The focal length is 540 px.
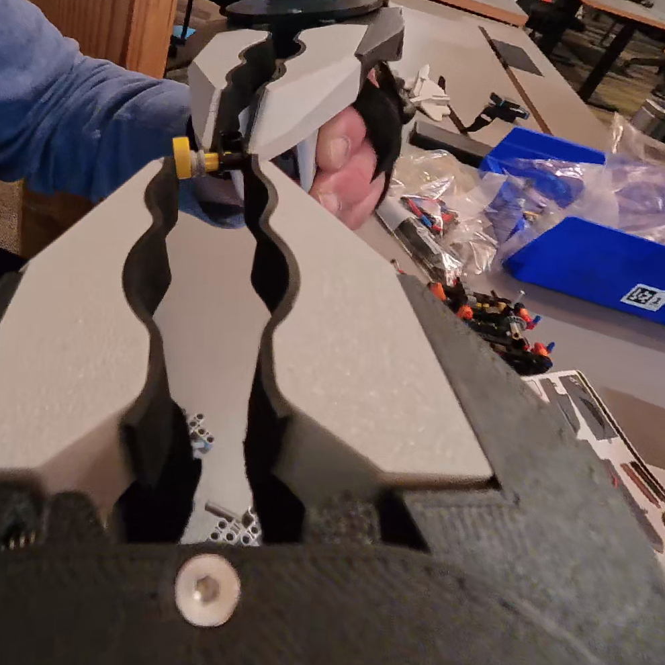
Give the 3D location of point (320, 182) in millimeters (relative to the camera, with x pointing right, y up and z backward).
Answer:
(-5, 61, -213)

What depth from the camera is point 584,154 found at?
0.78 meters

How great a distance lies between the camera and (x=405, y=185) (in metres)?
0.69

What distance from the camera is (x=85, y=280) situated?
3.33 inches

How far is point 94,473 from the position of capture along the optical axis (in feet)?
0.22

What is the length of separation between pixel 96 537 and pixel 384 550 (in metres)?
0.03

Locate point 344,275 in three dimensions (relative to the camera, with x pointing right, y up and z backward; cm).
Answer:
(0.2, 1.0, -9.6)

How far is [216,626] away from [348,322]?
0.151 ft

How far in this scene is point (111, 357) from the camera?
75 millimetres

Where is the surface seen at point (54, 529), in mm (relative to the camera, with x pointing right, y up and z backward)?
(-29, -20, -58)

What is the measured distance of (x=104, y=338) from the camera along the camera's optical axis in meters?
0.08

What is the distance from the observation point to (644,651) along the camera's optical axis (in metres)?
0.06

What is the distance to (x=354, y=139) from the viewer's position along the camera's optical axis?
0.21m

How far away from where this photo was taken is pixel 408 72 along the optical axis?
3.646 feet
